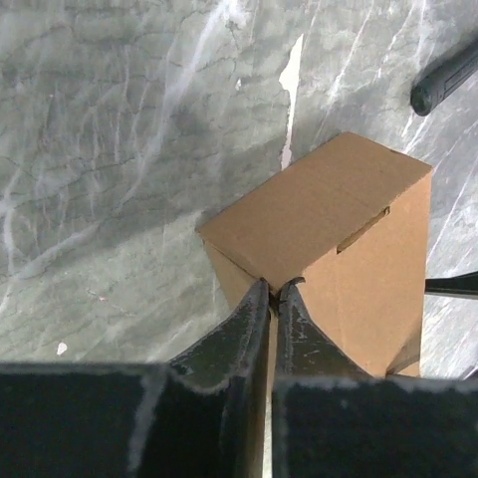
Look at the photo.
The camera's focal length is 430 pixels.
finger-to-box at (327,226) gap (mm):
32
